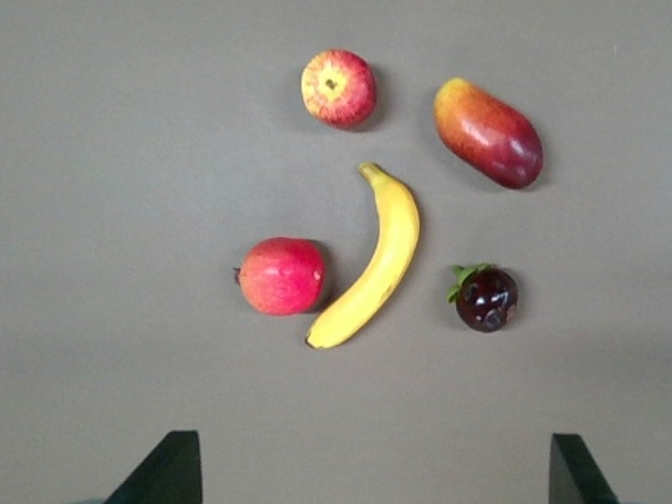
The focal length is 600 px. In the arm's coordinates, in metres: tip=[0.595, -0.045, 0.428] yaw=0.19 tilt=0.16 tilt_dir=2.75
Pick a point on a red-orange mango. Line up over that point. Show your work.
Red-orange mango: pixel (487, 130)
Going straight down, the gripper lands at: (457, 305)
Offset right in the picture: about 0.031 m
Offset up in the picture: about 0.156 m
Picture right, in the arm's axes = (cos(yaw), sin(yaw)) = (cos(0.19), sin(0.19)) = (0.982, 0.189)
Picture up, in the arm's axes = (-sin(yaw), cos(yaw)) = (-0.189, 0.982)
Move = offset right * picture right + offset up * picture up = 0.031 * (0.982, 0.189) + 0.156 * (-0.189, 0.982) = (0.001, 0.159) m
New position = tip + move = (0.595, -0.045) + (0.001, 0.159) = (0.596, 0.114) m
Length of the move = sqrt(0.001^2 + 0.159^2) = 0.159 m
Already lined up (within 0.02 m)? 0.159 >= 0.02, so no
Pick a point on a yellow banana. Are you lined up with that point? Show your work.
Yellow banana: pixel (377, 262)
Going straight down, the gripper lands at: (457, 305)
Offset right in the picture: about -0.076 m
Offset up in the picture: about 0.040 m
Picture right, in the arm's axes = (cos(yaw), sin(yaw)) = (cos(0.19), sin(0.19)) = (0.982, 0.189)
Picture up, in the arm's axes = (-sin(yaw), cos(yaw)) = (-0.189, 0.982)
Move = offset right * picture right + offset up * picture up = -0.076 * (0.982, 0.189) + 0.040 * (-0.189, 0.982) = (-0.082, 0.025) m
New position = tip + move = (0.595, -0.045) + (-0.082, 0.025) = (0.513, -0.020) m
Length of the move = sqrt((-0.082)^2 + 0.025^2) = 0.086 m
Lined up (within 0.02 m)? 0.086 >= 0.02, so no
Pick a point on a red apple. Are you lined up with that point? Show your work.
Red apple: pixel (339, 88)
Going straight down, the gripper lands at: (457, 305)
Offset right in the picture: about -0.101 m
Offset up in the picture: about 0.199 m
Picture right, in the arm's axes = (cos(yaw), sin(yaw)) = (cos(0.19), sin(0.19)) = (0.982, 0.189)
Picture up, in the arm's axes = (-sin(yaw), cos(yaw)) = (-0.189, 0.982)
Move = offset right * picture right + offset up * picture up = -0.101 * (0.982, 0.189) + 0.199 * (-0.189, 0.982) = (-0.137, 0.176) m
New position = tip + move = (0.595, -0.045) + (-0.137, 0.176) = (0.458, 0.131) m
Length of the move = sqrt((-0.137)^2 + 0.176^2) = 0.223 m
Lined up (within 0.02 m)? 0.223 >= 0.02, so no
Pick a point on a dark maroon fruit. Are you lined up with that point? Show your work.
Dark maroon fruit: pixel (484, 299)
Going straight down, the gripper lands at: (457, 305)
Offset right in the picture: about 0.026 m
Offset up in the picture: about 0.006 m
Picture right, in the arm's axes = (cos(yaw), sin(yaw)) = (cos(0.19), sin(0.19)) = (0.982, 0.189)
Picture up, in the arm's axes = (-sin(yaw), cos(yaw)) = (-0.189, 0.982)
Move = offset right * picture right + offset up * picture up = 0.026 * (0.982, 0.189) + 0.006 * (-0.189, 0.982) = (0.024, 0.011) m
New position = tip + move = (0.595, -0.045) + (0.024, 0.011) = (0.619, -0.034) m
Length of the move = sqrt(0.024^2 + 0.011^2) = 0.026 m
Lined up (within 0.02 m)? 0.026 >= 0.02, so no
